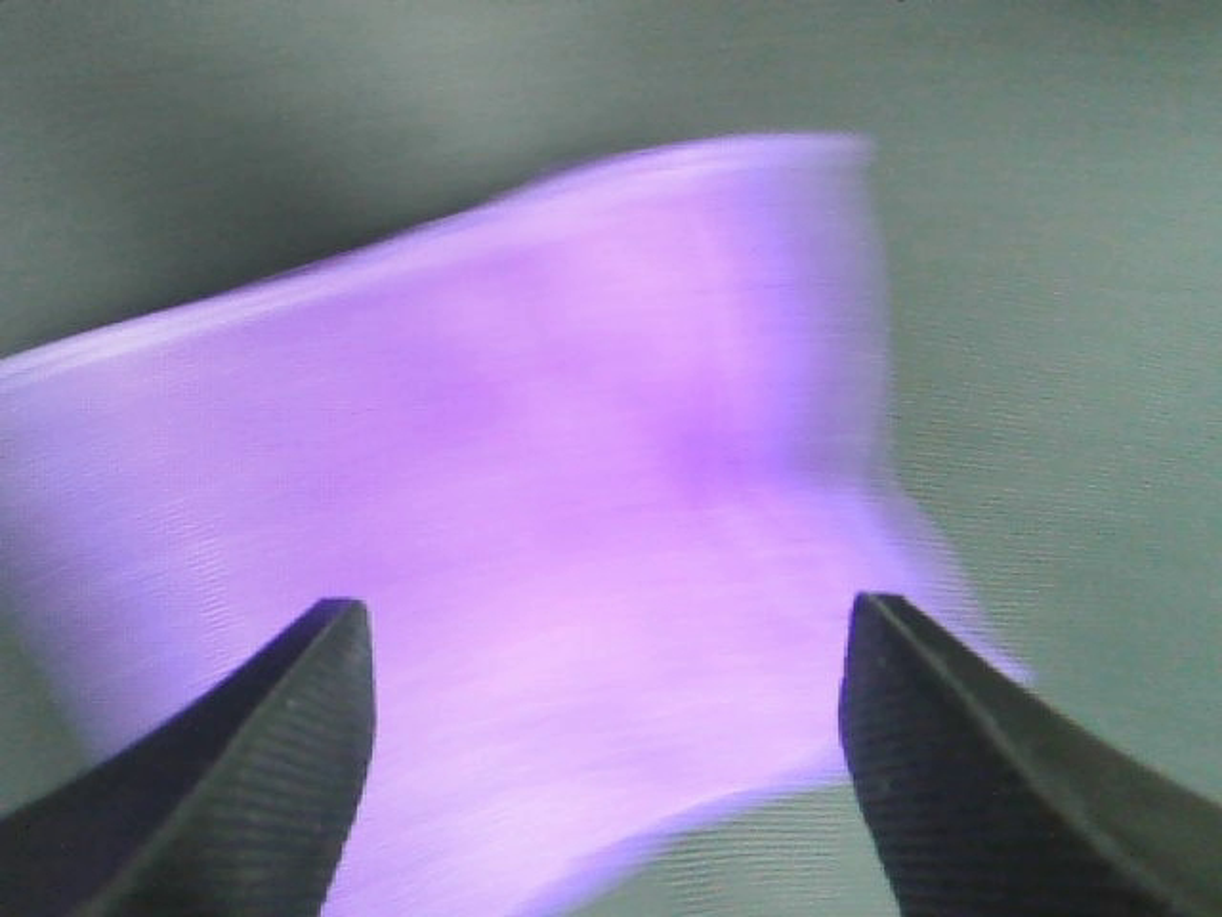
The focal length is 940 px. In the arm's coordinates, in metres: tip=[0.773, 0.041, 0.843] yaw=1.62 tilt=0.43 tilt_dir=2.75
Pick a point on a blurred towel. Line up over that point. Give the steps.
Blurred towel: at (497, 476)
Where the gripper would land: (511, 558)
Offset right in the picture ≈ -0.004 m
Offset up in the picture ≈ 0.019 m
Picture right, in the arm's axes = (cos(yaw), sin(yaw)) = (cos(1.62), sin(1.62)) = (-0.049, 0.999)
Picture up, in the arm's axes = (-sin(yaw), cos(yaw)) = (-0.999, -0.049)
Move = offset right * picture right + offset up * picture up = -0.004 * (-0.049, 0.999) + 0.019 * (-0.999, -0.049) = (-0.019, -0.005) m
Target = tip + move = (0.773, 0.041) + (-0.019, -0.005) = (0.754, 0.036) m
Length of the move = sqrt((-0.019)^2 + (-0.005)^2) = 0.01965 m
Lined up to begin with (within 0.02 m)? 0.01965 < 0.02, so yes
